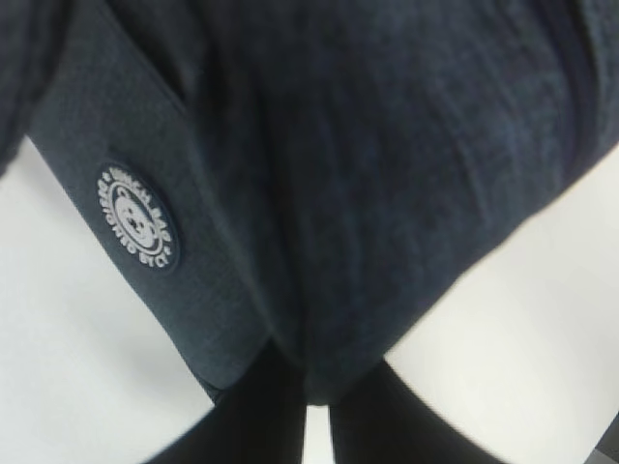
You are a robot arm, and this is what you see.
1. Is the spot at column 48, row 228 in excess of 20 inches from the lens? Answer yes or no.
no
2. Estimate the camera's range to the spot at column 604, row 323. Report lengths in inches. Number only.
11.7
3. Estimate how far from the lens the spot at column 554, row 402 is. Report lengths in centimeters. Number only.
27.9
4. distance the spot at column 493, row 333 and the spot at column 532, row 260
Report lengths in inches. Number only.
2.0
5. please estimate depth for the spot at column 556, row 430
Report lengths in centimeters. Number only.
27.7
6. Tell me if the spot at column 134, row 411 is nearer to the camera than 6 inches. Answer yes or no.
no
